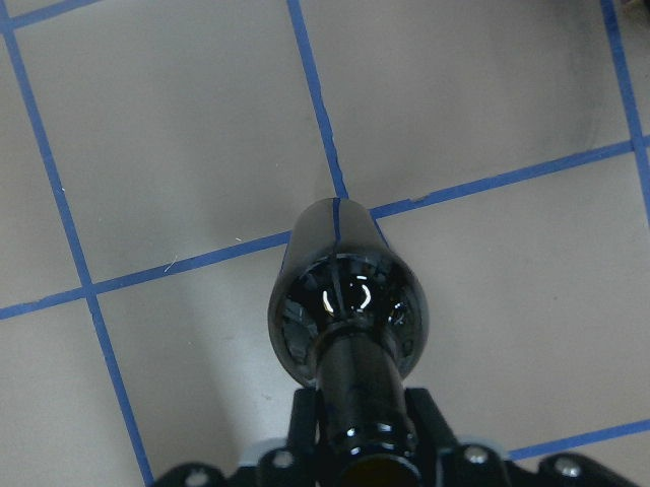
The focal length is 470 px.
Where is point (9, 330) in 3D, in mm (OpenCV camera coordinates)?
(-296, 83, 430)

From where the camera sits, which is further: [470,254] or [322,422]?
[470,254]

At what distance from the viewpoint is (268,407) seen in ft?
1.390

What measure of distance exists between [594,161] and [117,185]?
1.329 feet

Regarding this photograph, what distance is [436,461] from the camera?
0.368ft

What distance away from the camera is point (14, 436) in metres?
0.441

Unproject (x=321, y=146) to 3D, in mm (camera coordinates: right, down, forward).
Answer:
(-8, -80, 397)

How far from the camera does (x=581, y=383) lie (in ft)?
1.330

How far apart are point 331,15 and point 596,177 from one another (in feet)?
0.840

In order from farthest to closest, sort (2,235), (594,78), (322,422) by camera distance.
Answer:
(2,235) > (594,78) > (322,422)

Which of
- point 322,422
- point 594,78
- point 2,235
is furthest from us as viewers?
point 2,235

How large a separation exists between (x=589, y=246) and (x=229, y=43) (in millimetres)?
347

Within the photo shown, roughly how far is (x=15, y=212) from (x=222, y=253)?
0.627 ft

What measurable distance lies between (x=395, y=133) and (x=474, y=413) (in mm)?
254

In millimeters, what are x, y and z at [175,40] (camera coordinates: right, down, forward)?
(-131, -169, 394)

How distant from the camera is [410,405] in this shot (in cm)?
14.4

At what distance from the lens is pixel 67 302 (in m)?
0.424

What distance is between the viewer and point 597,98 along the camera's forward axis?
0.381 meters

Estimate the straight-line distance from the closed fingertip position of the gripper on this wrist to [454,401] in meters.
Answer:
0.284

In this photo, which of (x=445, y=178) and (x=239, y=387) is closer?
(x=445, y=178)

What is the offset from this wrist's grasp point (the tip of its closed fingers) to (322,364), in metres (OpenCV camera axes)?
(-0.014, -0.018, 0.001)

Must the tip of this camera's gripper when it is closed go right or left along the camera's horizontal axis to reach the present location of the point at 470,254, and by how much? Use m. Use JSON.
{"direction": "right", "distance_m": 0.108}

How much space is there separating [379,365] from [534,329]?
0.986 ft

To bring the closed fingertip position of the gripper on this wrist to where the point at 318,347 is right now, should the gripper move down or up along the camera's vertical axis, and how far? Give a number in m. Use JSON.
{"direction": "up", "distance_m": 0.020}

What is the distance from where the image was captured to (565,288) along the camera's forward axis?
398 mm

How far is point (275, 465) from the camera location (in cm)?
11.2

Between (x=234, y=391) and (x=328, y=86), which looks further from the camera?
(x=234, y=391)
